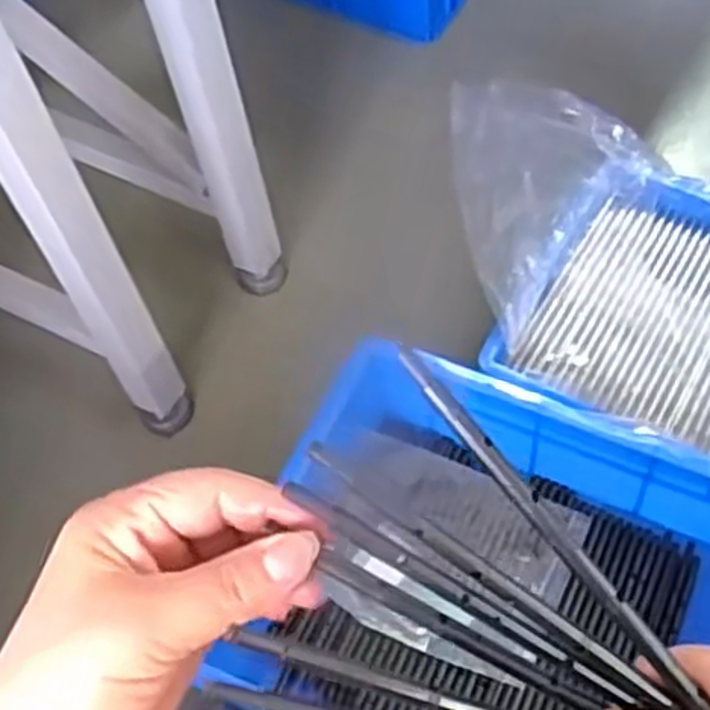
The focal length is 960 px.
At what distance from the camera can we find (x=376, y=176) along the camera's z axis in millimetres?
1194

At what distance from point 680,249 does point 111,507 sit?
0.812 meters

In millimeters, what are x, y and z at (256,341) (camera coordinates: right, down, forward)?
(-109, -14, 1092)

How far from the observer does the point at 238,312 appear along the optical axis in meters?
1.103

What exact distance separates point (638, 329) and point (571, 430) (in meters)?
0.235

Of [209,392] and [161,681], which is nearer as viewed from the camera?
[161,681]

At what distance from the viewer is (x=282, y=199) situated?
1181mm

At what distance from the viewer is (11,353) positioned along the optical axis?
41.44 inches

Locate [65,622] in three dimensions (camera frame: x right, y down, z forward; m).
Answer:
(-0.091, 0.085, 0.305)

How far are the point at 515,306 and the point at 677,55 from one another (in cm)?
60.0

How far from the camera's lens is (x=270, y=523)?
12.79 inches

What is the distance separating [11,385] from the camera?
3.455 ft

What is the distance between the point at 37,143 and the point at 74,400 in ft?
1.285

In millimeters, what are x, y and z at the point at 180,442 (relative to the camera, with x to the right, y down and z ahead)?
(-185, 95, 1038)

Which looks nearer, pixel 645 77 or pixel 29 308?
pixel 29 308

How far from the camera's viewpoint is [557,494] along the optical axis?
0.790 meters

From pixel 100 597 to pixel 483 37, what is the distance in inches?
46.55

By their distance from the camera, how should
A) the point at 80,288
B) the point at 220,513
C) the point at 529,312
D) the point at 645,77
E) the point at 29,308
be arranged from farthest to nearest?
the point at 645,77 > the point at 29,308 > the point at 529,312 > the point at 80,288 > the point at 220,513

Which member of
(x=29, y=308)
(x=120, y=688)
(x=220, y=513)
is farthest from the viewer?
(x=29, y=308)

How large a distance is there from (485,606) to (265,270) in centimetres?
82.5

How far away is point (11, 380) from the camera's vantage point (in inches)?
41.46

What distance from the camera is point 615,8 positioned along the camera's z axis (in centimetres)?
138.4

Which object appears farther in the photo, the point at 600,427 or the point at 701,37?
the point at 701,37
